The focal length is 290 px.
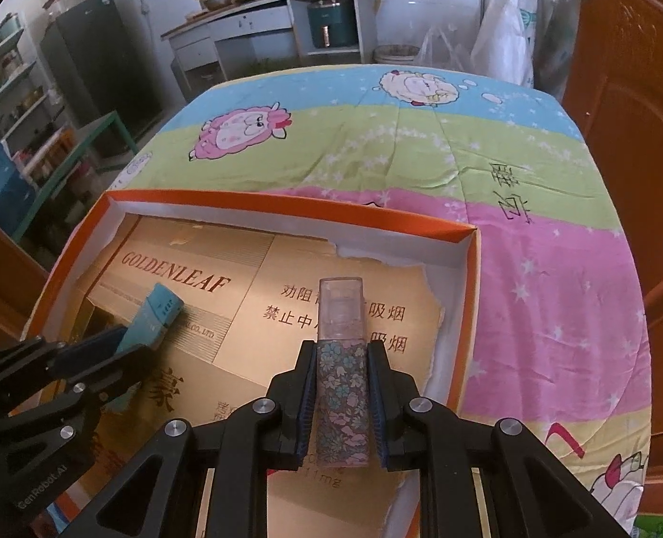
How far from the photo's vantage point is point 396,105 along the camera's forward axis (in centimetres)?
25.1

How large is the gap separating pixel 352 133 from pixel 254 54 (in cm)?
185.0

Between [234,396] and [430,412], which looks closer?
[430,412]

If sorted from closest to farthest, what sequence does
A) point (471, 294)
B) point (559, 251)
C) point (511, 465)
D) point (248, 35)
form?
point (511, 465), point (471, 294), point (559, 251), point (248, 35)

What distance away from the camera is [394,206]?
0.580 ft

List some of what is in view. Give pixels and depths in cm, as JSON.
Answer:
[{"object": "tray", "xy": [303, 208], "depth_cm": 15.1}, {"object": "striped sheep-print quilt", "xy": [446, 153], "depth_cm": 20.1}, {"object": "floral spray bottle", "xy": [342, 395], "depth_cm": 10.2}]

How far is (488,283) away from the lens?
0.140 meters

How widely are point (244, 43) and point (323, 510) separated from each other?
2039 millimetres

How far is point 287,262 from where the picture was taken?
0.162m

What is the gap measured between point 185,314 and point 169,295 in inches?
0.60

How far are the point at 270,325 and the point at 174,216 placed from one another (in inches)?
5.01

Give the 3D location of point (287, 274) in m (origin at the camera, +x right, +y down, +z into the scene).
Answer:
(-0.024, 0.003, 0.158)

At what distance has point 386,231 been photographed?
0.141 m

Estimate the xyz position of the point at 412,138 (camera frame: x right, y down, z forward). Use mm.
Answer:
(65, -106, 216)

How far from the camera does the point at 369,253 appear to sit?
0.504 ft

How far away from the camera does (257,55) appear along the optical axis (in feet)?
4.836

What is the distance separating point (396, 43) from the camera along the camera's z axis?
1.326m

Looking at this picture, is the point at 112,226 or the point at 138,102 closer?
the point at 112,226
